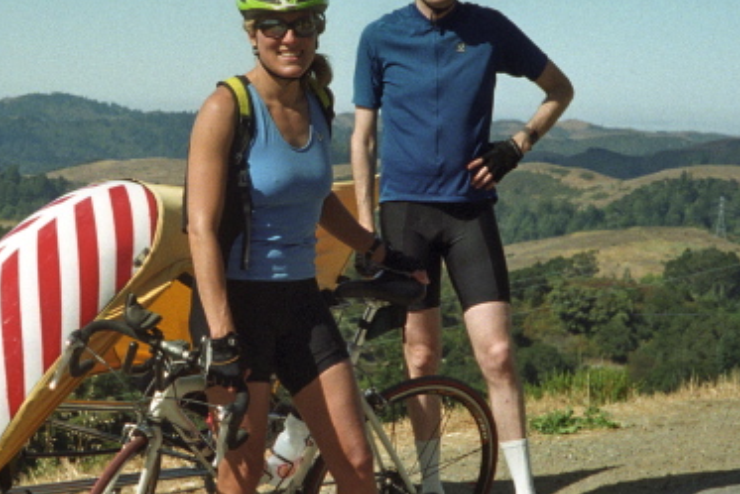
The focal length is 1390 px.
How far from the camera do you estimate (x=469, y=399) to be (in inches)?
223

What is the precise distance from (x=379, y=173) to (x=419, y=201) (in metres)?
0.34

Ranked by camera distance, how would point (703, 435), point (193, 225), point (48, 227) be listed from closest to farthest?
point (193, 225), point (48, 227), point (703, 435)

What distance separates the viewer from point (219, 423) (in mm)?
4472

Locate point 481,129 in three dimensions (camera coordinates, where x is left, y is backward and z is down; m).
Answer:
(-0.45, -5.83, -0.48)

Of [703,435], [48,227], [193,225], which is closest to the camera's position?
[193,225]

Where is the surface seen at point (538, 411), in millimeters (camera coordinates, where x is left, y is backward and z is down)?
(-1081, -9149, 1068)

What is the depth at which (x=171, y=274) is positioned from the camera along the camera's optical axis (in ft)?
17.2

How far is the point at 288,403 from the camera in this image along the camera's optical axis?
16.7 ft

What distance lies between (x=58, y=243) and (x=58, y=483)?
2.97 ft

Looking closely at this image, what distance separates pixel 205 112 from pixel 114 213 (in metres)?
0.96

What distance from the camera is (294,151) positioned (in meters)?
4.39

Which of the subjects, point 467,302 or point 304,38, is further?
point 467,302

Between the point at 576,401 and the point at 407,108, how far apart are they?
437 centimetres

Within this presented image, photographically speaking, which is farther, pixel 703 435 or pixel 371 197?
pixel 703 435

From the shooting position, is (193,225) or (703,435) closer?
(193,225)

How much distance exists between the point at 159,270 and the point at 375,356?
3.35ft

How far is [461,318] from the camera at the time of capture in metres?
5.96

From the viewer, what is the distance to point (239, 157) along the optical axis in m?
4.30

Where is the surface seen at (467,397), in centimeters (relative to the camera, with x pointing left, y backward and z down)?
(-39, -566, 61)

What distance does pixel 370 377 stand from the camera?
5.57 meters

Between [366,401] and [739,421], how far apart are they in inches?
158

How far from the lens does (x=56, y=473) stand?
7172 millimetres
